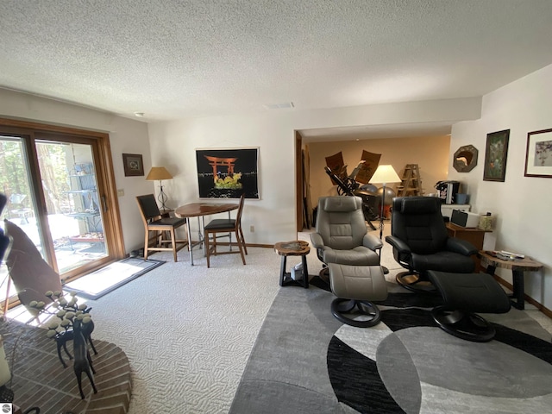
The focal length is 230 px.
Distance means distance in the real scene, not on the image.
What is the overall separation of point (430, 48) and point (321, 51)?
829 millimetres

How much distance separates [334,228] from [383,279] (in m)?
1.06

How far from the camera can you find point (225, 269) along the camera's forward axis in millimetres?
3242

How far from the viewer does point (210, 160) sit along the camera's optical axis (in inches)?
160

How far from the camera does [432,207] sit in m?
2.80

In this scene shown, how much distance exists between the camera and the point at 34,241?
8.95 feet

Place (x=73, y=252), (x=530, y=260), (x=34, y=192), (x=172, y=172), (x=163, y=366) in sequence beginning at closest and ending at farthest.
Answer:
(x=163, y=366) → (x=530, y=260) → (x=34, y=192) → (x=73, y=252) → (x=172, y=172)

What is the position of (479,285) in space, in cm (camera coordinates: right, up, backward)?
(169, -65, -189)

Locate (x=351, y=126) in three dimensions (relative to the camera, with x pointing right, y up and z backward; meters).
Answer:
(1.16, 1.24, -3.50)

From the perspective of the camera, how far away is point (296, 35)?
1.53m

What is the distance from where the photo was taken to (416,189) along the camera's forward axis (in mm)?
5676

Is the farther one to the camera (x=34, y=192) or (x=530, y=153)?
(x=34, y=192)

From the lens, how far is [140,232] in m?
4.04

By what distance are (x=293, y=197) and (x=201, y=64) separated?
2417 millimetres

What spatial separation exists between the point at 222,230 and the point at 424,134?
4.34m

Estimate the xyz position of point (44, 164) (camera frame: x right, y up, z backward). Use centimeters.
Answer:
(-288, 53, -283)

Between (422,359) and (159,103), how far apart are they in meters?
3.79

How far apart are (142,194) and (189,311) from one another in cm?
268

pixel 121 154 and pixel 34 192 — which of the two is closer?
pixel 34 192

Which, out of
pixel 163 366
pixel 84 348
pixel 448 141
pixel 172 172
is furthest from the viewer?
pixel 448 141

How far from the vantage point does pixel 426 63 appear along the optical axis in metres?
1.99

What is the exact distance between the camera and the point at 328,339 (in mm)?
1859

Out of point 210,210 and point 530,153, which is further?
point 210,210
